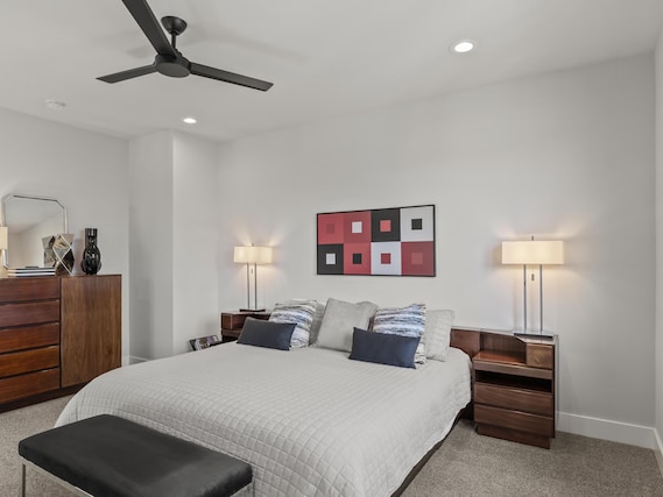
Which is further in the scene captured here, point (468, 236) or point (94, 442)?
point (468, 236)

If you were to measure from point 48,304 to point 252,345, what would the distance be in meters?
2.01

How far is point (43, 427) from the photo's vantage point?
337 cm

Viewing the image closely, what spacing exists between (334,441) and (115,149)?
15.3 ft

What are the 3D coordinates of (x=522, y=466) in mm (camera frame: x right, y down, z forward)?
(1218, 1388, 2714)

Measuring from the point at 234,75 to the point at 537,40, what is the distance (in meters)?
2.03

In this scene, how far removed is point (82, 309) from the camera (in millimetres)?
4244

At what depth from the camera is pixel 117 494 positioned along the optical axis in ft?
5.44

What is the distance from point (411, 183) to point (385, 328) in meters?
1.46

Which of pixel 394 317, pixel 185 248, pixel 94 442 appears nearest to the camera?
pixel 94 442

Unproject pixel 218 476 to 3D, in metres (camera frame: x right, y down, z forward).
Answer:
(-0.46, 0.92, 1.72)

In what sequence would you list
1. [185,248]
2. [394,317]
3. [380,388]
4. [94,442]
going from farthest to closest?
1. [185,248]
2. [394,317]
3. [380,388]
4. [94,442]

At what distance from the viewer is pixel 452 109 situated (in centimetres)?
377

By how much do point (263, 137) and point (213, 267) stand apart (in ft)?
5.56

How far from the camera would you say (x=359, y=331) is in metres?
3.25

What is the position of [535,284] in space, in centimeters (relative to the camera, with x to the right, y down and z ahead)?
(162, 29, 338)

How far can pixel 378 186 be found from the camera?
4.18 m

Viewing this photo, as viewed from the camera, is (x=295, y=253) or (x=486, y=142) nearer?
(x=486, y=142)

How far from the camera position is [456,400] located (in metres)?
2.92

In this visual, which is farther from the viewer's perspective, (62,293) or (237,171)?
(237,171)

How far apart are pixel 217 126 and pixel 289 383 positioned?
10.5ft

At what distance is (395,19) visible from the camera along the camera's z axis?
103 inches

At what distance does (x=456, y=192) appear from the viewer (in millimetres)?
3747
